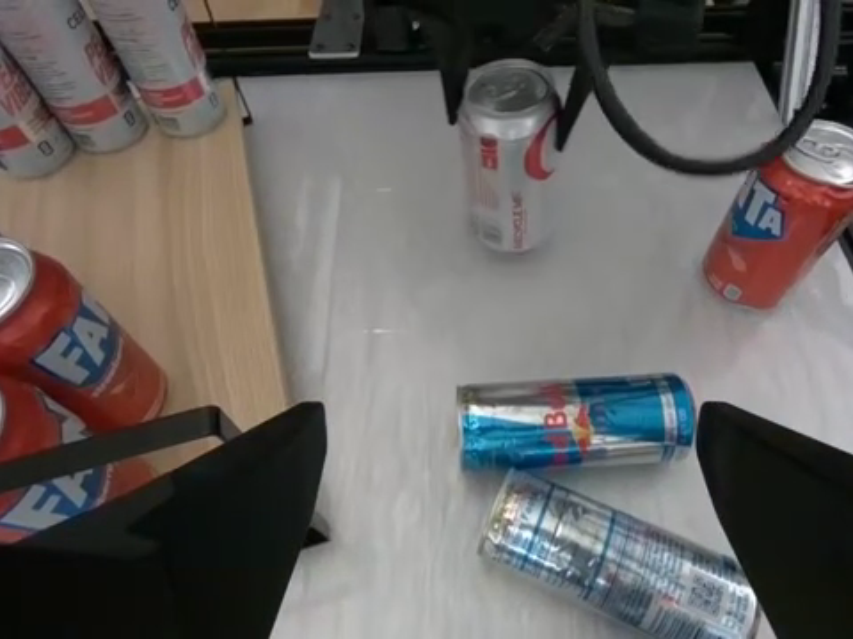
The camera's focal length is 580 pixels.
Question: how far left right up down to get on the red can at (800, 197)
Answer: 189 mm right, 13 mm up

Question: Looking down the gripper's axis, how far ahead of the tips is the silver can at (509, 109)?
Answer: 262 mm

Question: Where is the silver can at (509, 109) left-right relative to the gripper fingers, and how far?
Answer: 22 mm right

